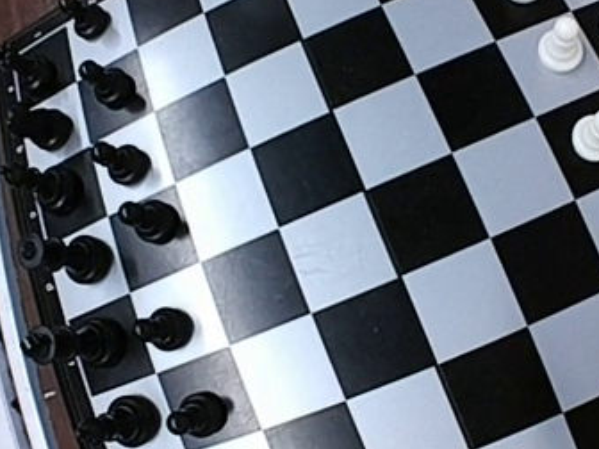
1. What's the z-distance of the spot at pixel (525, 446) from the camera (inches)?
The camera is 7.0 inches from the spot at pixel (525, 446).
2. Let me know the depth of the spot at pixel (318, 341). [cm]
I'd estimate 20.1 centimeters.
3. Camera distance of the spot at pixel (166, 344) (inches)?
Around 8.2 inches.
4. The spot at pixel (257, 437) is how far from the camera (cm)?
Depth: 20.2 centimeters.
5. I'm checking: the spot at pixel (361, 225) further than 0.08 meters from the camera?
Yes.
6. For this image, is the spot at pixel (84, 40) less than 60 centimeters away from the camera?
Yes.
